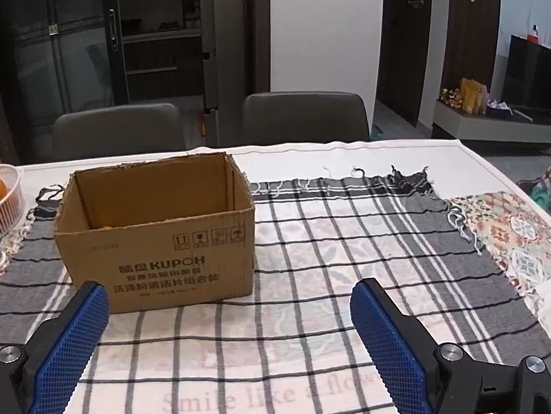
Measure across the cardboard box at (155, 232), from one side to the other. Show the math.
Physical size ≈ 20.4 cm
Opposite edges: (146, 162), (166, 307)
Apparent size = √((166 − 146)² + (307 − 162)²) = 146 px
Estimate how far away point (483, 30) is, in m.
2.053
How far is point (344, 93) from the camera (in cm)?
90.6
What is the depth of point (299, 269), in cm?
48.6
